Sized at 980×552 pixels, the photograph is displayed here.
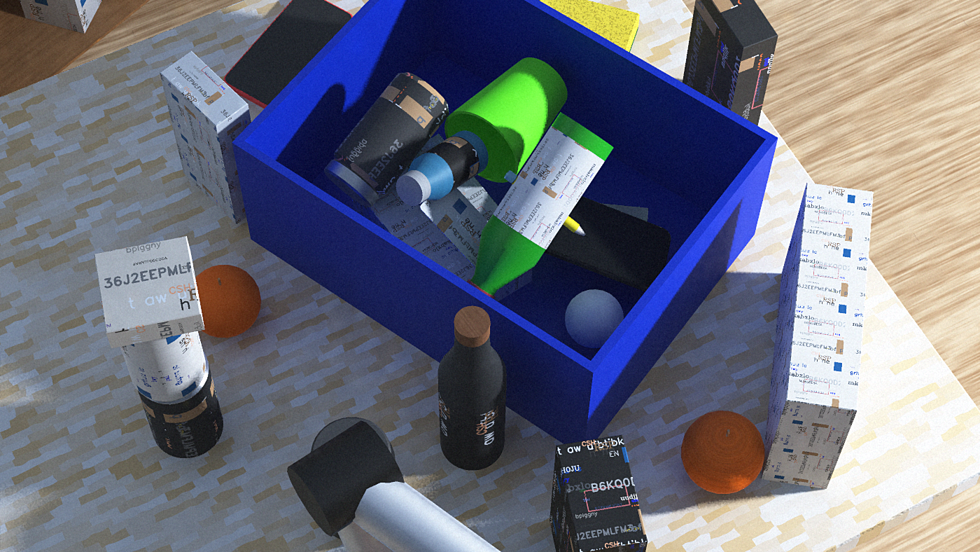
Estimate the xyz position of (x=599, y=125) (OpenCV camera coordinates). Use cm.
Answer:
(11.0, -15.0, 190.7)

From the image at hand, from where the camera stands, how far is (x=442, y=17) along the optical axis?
6.367 ft

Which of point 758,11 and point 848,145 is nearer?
point 758,11

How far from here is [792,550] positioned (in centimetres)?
172.5

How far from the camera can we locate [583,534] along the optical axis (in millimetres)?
1556

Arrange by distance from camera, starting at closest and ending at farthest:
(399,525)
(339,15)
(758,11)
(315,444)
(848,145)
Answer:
1. (399,525)
2. (315,444)
3. (758,11)
4. (339,15)
5. (848,145)

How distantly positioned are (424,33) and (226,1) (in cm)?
94.4

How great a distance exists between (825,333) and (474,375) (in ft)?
1.01

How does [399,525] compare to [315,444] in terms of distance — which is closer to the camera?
[399,525]

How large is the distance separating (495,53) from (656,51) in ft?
0.61

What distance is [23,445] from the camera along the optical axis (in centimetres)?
177.1

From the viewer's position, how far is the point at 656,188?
1.92 m

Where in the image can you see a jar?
[387, 139]

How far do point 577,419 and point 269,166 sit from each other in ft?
1.18

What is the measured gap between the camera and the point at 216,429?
5.753ft

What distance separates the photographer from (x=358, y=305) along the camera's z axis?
1839 millimetres

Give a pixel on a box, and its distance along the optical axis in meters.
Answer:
[206,130], 1.775 meters

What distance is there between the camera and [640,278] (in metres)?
1.81

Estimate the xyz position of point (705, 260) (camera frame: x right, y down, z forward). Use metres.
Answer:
(0.200, -0.015, 1.764)
